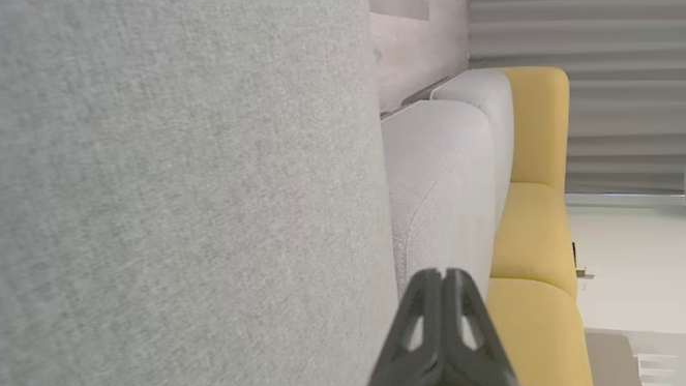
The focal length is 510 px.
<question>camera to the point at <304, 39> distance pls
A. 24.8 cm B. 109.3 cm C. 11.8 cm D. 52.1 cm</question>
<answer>A</answer>
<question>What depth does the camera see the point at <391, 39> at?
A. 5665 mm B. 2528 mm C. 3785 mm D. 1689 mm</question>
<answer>D</answer>
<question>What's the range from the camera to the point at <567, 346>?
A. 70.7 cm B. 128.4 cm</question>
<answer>B</answer>
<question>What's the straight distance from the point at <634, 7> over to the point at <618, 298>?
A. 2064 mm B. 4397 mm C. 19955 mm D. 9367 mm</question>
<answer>A</answer>
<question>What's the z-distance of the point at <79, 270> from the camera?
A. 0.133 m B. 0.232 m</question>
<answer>A</answer>
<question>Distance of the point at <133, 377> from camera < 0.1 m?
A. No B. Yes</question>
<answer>A</answer>
